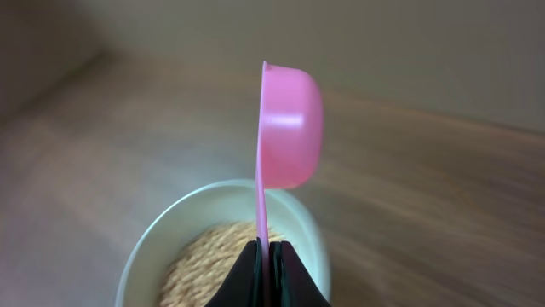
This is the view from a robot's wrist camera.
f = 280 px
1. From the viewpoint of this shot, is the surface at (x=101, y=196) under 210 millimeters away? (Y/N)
N
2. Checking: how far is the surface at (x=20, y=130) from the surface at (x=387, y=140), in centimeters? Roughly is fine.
My estimate is 78 centimeters.
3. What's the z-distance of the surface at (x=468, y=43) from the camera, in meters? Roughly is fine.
Its depth is about 0.31 meters.
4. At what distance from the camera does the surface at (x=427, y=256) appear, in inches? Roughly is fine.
Looks like 11 inches.
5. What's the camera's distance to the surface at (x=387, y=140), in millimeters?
I'd estimate 386 millimeters.
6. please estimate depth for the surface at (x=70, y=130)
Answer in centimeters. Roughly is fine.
Roughly 58 centimeters.
